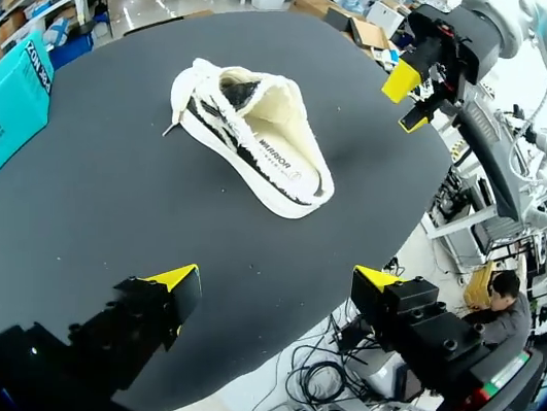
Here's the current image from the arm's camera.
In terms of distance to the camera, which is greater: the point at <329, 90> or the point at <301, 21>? The point at <301, 21>
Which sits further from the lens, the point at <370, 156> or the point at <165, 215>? The point at <370, 156>
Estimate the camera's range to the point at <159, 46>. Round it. 32 centimetres
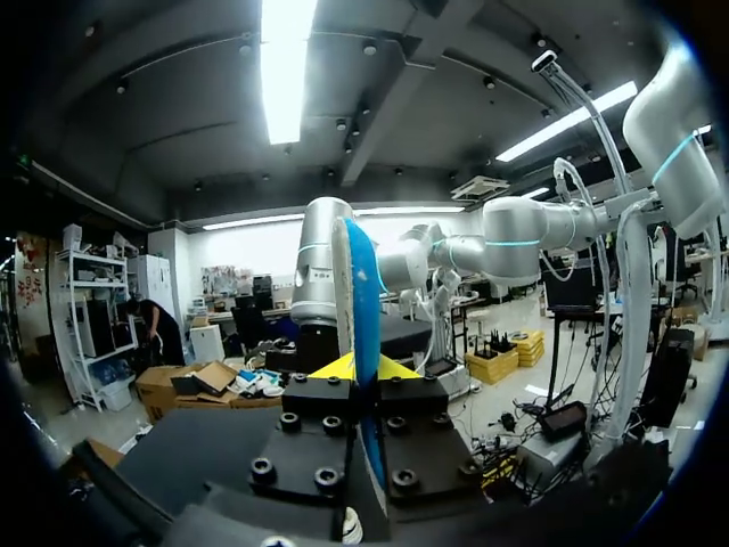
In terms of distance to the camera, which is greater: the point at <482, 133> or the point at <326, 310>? The point at <482, 133>
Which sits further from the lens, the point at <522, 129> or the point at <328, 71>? The point at <522, 129>
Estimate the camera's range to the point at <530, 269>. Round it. 41 centimetres
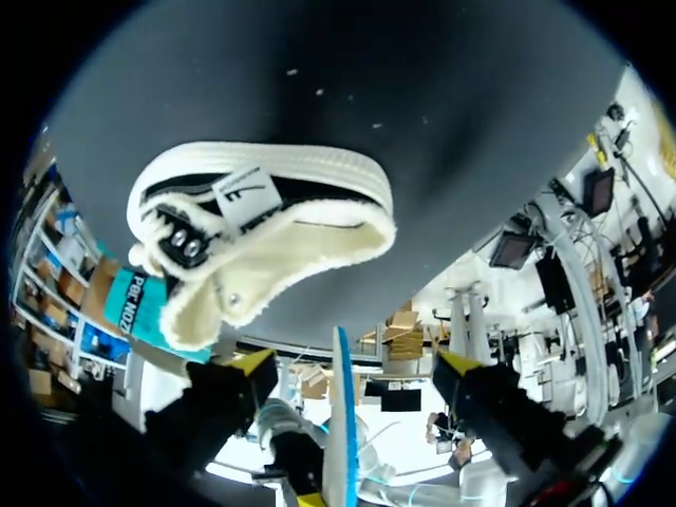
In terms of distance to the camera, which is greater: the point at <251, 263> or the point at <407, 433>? The point at <407, 433>
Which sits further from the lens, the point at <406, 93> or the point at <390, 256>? The point at <390, 256>
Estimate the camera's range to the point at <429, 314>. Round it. 249 centimetres
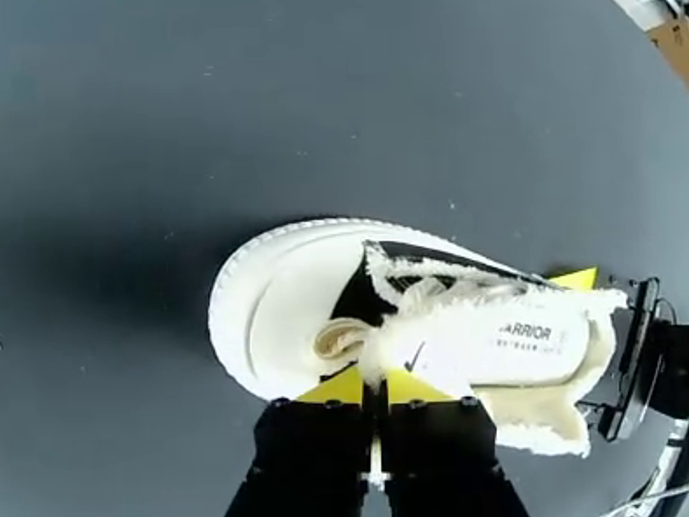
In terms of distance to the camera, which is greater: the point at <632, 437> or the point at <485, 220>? The point at <632, 437>
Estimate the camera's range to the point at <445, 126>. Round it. 21 centimetres
